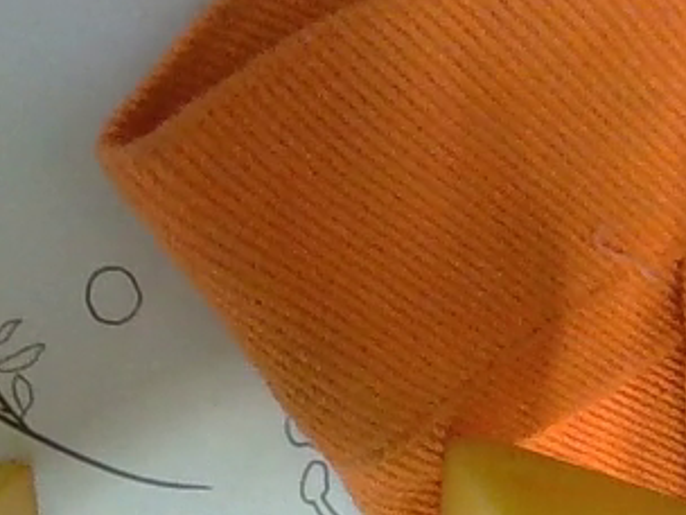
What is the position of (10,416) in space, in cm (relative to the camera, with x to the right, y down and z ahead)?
(-3.4, 1.6, 8.8)

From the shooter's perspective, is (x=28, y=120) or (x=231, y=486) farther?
(x=231, y=486)

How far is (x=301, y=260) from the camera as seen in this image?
0.088 metres

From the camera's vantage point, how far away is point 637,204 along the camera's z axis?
10.1 centimetres

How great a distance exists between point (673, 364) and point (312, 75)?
5.9 centimetres

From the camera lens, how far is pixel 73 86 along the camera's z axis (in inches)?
3.04

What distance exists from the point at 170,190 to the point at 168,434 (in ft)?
0.096

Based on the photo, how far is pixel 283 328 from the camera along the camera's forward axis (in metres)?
0.090

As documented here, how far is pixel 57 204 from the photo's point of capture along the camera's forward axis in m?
0.081

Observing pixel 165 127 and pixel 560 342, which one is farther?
pixel 560 342

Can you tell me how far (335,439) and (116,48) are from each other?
48mm

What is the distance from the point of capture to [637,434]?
11.5cm

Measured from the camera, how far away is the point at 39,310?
0.277 feet

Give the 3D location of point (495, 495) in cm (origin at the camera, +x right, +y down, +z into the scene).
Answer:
(1.3, 2.1, 8.2)

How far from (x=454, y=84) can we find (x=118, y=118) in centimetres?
3.3

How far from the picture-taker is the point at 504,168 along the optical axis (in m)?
0.093

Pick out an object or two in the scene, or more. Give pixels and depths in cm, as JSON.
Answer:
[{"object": "trousers", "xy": [569, 118], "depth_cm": 9.4}]
